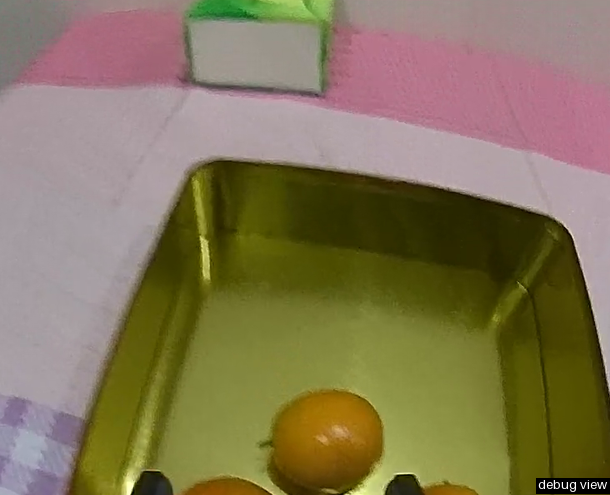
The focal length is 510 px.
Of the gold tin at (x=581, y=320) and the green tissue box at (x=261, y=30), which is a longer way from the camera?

the green tissue box

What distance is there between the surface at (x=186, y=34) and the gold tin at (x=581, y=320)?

29.1 centimetres

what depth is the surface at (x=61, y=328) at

21.2 centimetres

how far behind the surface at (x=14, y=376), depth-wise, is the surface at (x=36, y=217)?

6.6 centimetres

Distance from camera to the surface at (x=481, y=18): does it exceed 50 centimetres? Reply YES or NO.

NO

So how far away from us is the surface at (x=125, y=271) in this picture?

23.6 centimetres

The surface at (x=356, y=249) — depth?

25.2 centimetres

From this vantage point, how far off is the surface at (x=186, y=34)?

32.6 centimetres

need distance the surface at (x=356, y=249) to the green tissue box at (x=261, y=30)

16.8 centimetres

